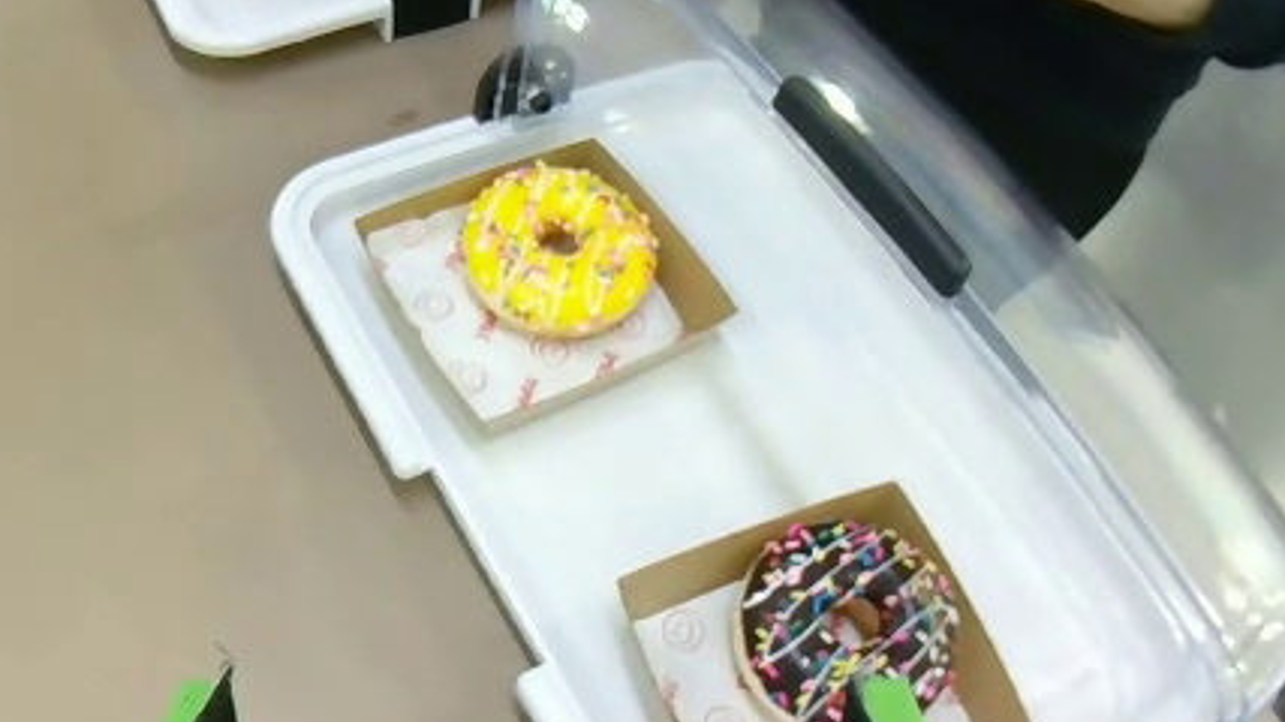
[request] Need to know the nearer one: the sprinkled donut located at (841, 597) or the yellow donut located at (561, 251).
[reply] The sprinkled donut
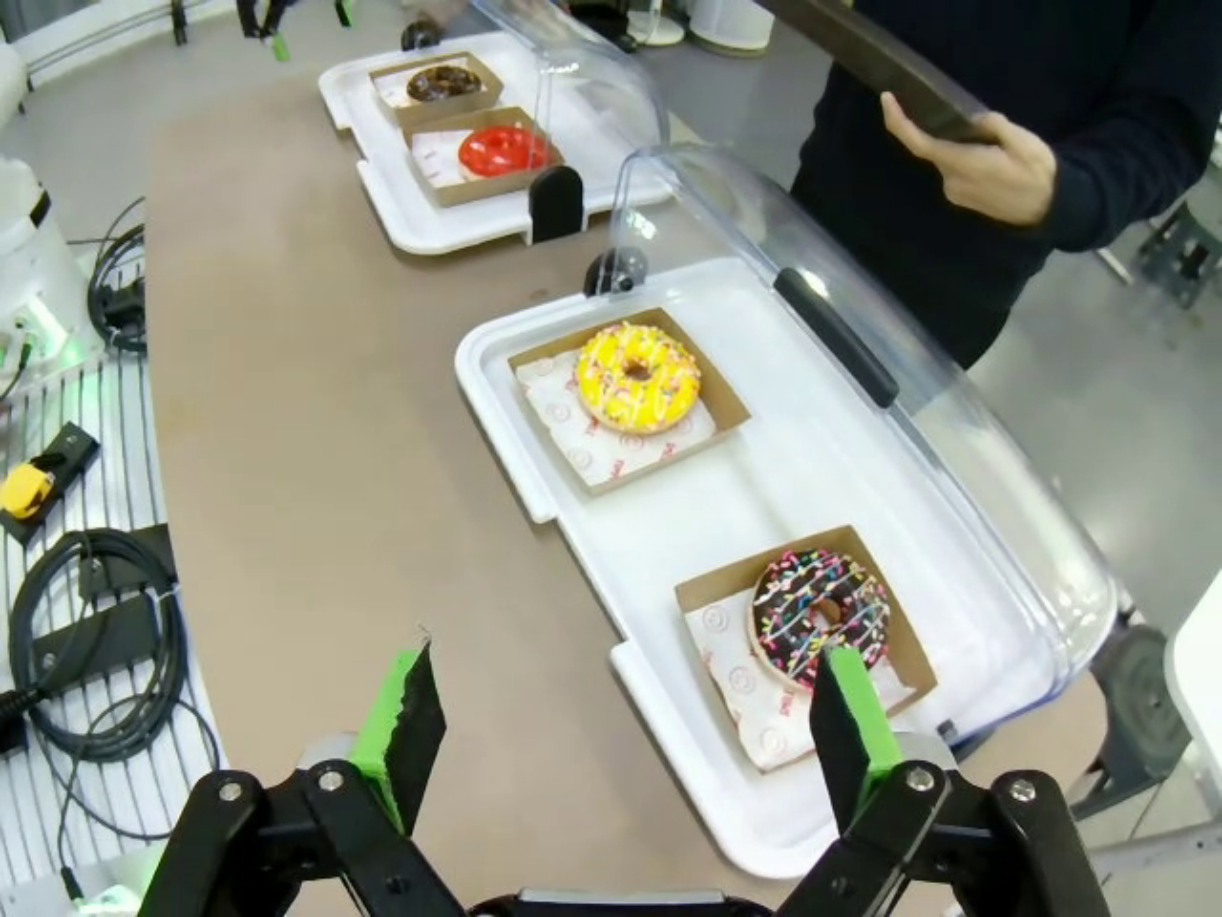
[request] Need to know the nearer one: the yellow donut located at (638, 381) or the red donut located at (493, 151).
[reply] The yellow donut
